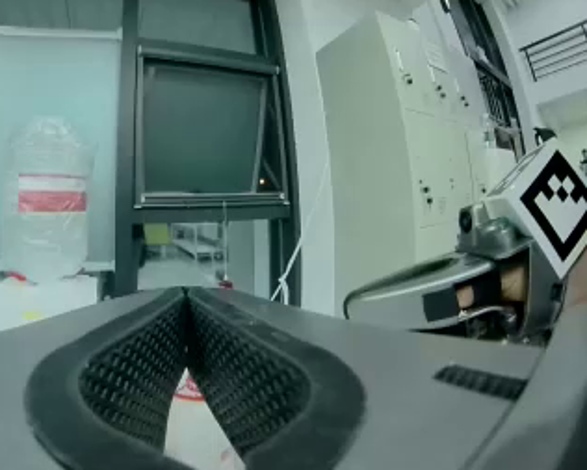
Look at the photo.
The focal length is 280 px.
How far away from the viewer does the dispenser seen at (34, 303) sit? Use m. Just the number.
0.53

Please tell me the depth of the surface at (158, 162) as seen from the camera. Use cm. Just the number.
131

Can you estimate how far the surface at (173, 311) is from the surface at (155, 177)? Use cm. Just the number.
141

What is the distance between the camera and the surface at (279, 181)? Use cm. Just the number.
168

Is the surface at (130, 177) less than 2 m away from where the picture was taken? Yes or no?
yes

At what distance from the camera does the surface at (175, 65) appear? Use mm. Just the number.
1276

